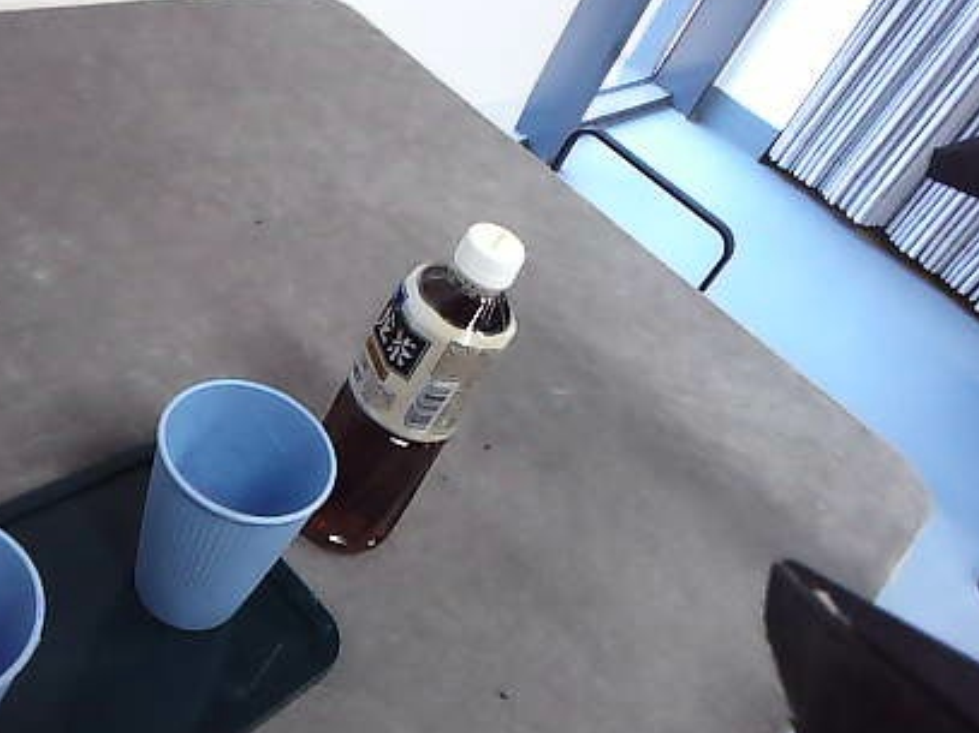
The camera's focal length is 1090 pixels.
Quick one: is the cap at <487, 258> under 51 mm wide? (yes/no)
Yes.
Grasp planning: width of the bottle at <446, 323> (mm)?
61
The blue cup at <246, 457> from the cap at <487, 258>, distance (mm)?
157
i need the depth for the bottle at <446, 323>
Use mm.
532
